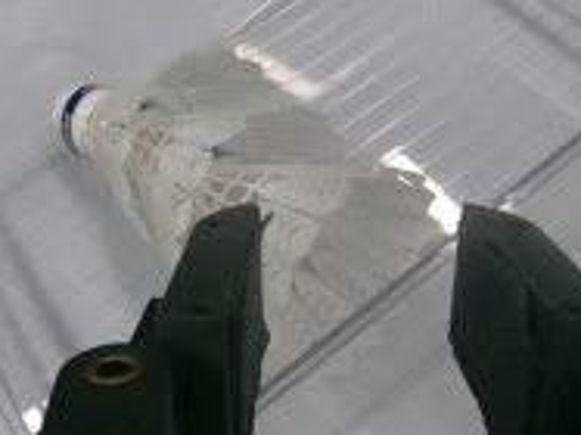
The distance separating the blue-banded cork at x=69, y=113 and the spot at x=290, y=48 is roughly 9 centimetres.
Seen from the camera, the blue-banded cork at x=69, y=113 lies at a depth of 23 centimetres.
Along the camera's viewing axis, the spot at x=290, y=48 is 26 centimetres out.
